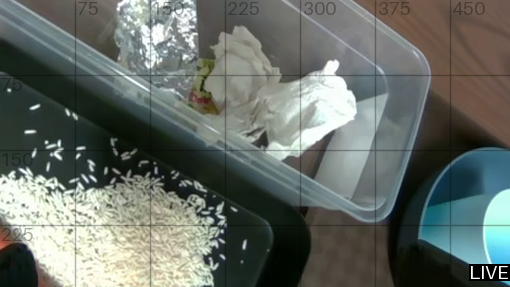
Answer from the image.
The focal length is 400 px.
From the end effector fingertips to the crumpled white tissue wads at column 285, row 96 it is 8.0 in.
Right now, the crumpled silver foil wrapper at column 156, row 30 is 8.7 in from the gripper tips.
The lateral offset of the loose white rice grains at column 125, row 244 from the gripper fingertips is 2.4 in left.
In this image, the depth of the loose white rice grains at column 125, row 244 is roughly 10.8 in.
